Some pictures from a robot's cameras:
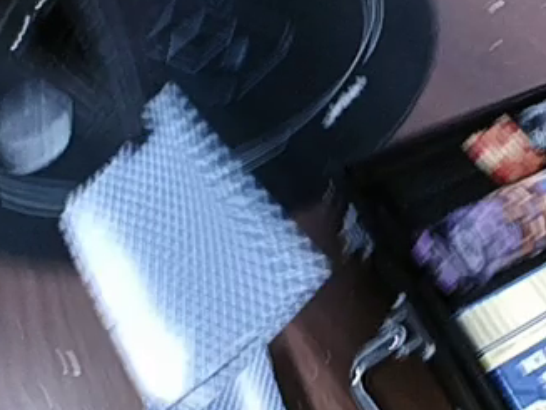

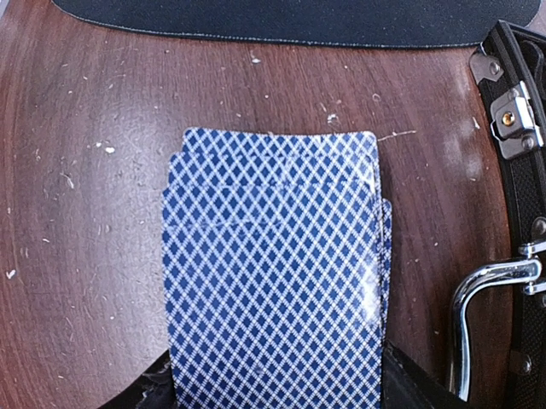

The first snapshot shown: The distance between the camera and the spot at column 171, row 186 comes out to 0.187 metres.
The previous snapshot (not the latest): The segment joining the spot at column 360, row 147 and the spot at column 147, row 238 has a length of 0.193 metres.
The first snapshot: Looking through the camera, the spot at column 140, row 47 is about 0.195 metres away.
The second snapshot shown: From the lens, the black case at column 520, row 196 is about 0.091 metres away.
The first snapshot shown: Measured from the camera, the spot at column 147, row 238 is 0.187 metres away.
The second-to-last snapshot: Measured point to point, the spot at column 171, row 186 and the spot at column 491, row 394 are 0.157 metres apart.
